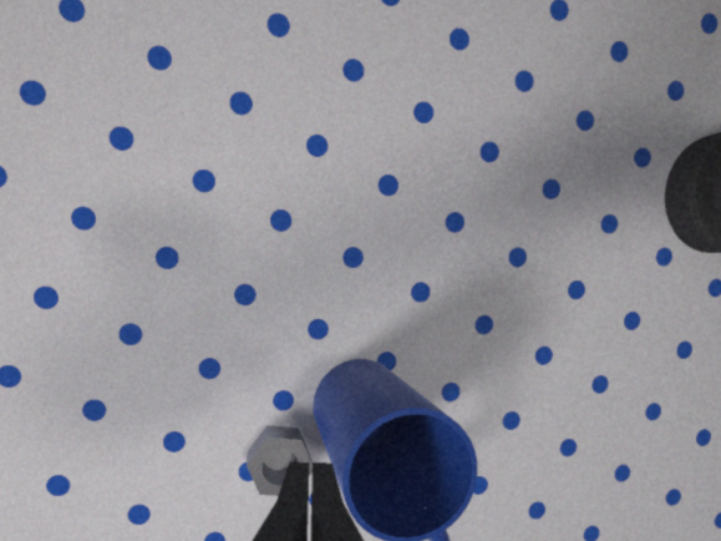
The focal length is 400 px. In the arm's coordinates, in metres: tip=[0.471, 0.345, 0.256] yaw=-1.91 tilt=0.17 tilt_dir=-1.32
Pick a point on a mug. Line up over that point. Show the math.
Mug: pixel (399, 458)
Spot straight below the gripper: (280, 361)
Error right in the image ≈ 0.074 m
Error up in the image ≈ -0.054 m
Image right, in the arm's axes = (cos(yaw), sin(yaw)) = (cos(-1.91), sin(-1.91)) = (-0.333, -0.943)
Image up, in the arm's axes = (-sin(yaw), cos(yaw)) = (0.943, -0.333)
Move = error right × image right + error up × image up = 0.074 × (-0.333, -0.943) + (-0.054) × (0.943, -0.333) = (-0.076, -0.052) m
Target = tip + move = (0.471, 0.345) + (-0.076, -0.052) = (0.395, 0.293) m
Distance to move = √((-0.076)² + (-0.052)²) = 0.092 m
Already lined up (within 0.02 m)? 0.092 ≥ 0.02, so no
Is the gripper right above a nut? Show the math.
Nut: pixel (269, 443)
Spot straight below the gripper: (280, 361)
Error right in the image ≈ -0.007 m
Error up in the image ≈ -0.048 m
Image right, in the arm's axes = (cos(yaw), sin(yaw)) = (cos(-1.91), sin(-1.91)) = (-0.333, -0.943)
Image up, in the arm's axes = (-sin(yaw), cos(yaw)) = (0.943, -0.333)
Move = error right × image right + error up × image up = -0.007 × (-0.333, -0.943) + (-0.048) × (0.943, -0.333) = (-0.043, 0.023) m
Target = tip + move = (0.471, 0.345) + (-0.043, 0.023) = (0.428, 0.368) m
Distance to move = √((-0.043)² + 0.023²) = 0.049 m
Lined up (within 0.02 m)? 0.049 ≥ 0.02, so no
